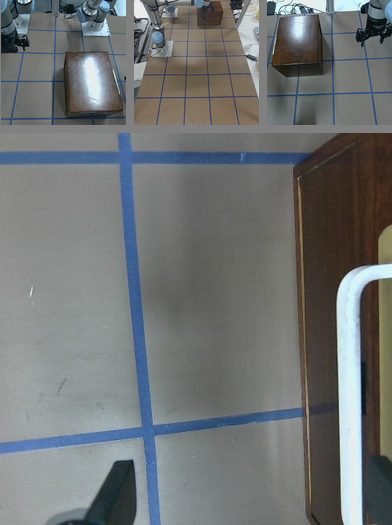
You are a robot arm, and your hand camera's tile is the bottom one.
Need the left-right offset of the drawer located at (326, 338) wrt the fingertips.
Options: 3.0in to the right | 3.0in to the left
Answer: 3.0in to the right
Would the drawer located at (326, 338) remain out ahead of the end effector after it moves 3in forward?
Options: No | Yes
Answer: Yes
